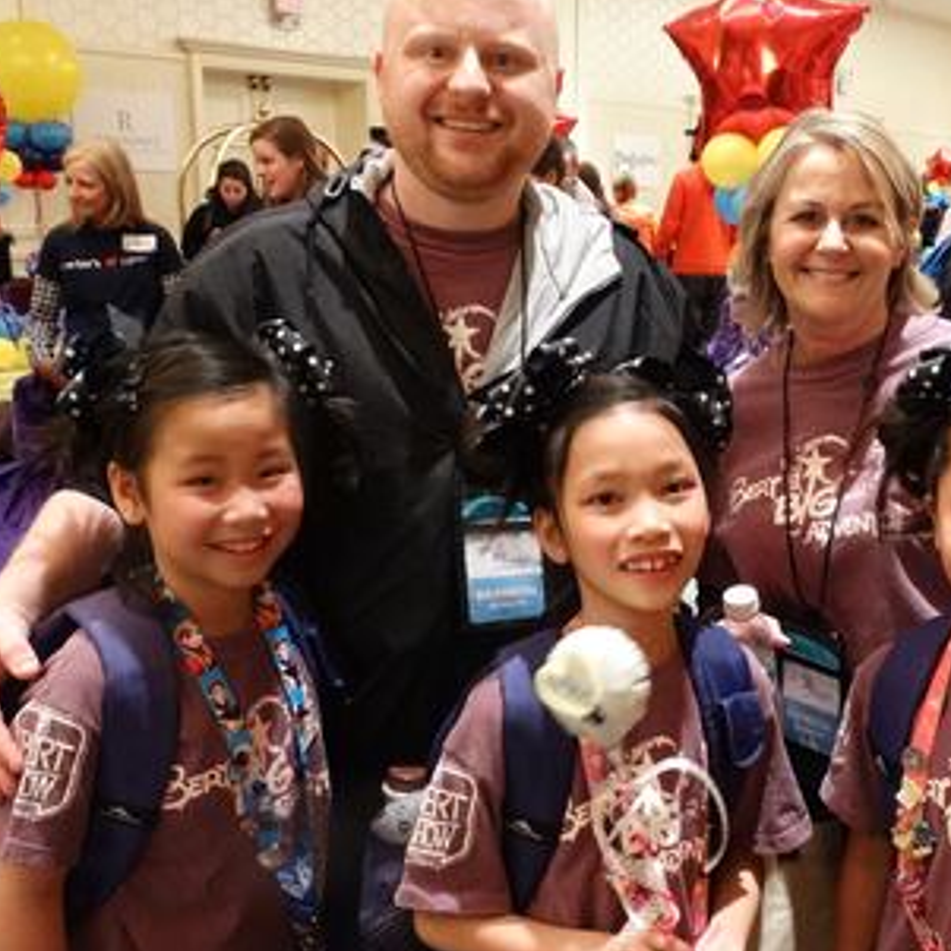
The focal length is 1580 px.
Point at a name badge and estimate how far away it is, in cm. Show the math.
Location: (500, 563)
Edges: (491, 497), (510, 623)
Size in the image = √((510 - 491)² + (623 - 497)²) = 127 px
Actual size ≈ 11.6 cm
Distance = focal length × actual size / size in the image = 1580 × 11.6 / 127 = 144.3 cm
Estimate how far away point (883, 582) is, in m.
1.493
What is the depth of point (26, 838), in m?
1.241
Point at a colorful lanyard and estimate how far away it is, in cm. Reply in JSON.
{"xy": [927, 835], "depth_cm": 133.9}
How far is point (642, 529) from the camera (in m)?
1.272
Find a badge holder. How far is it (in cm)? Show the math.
Location: (810, 699)
Edges: (813, 627), (813, 804)
Size in the image = 804 - 627 = 177 px
Actual size ≈ 17.2 cm
Distance = focal length × actual size / size in the image = 1580 × 17.2 / 177 = 153.5 cm
